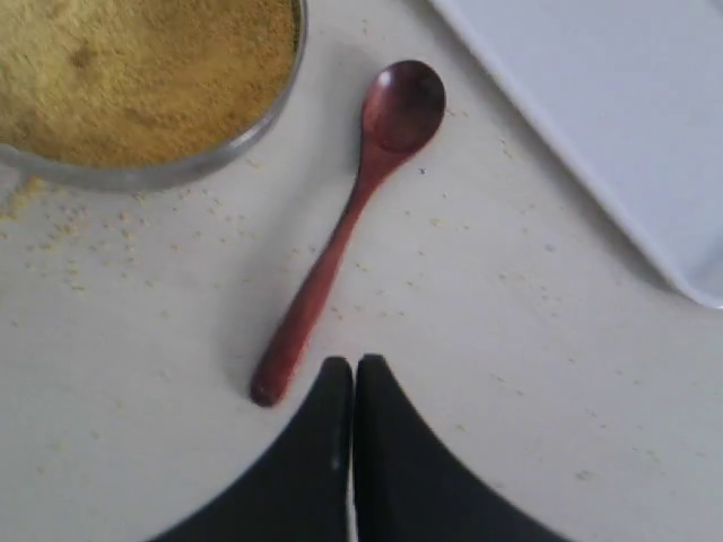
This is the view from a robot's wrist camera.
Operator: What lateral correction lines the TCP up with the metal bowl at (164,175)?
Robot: left 2.6 inches
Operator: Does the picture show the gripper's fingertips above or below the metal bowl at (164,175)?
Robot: below
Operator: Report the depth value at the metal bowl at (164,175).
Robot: 7.6 inches
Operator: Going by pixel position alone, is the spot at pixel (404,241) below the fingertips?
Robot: no
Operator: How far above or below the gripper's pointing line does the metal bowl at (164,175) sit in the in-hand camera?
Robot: up 1.1 inches
